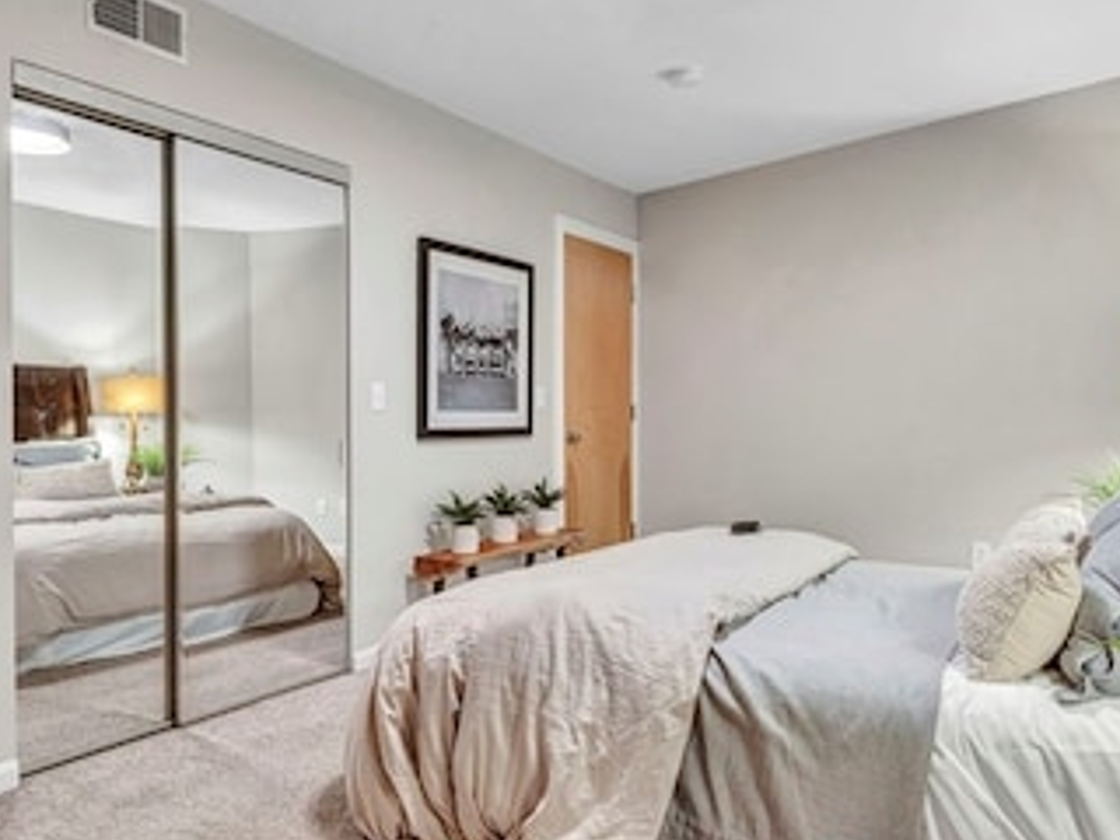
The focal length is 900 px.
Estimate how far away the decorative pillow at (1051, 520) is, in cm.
265.4
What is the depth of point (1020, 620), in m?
1.751
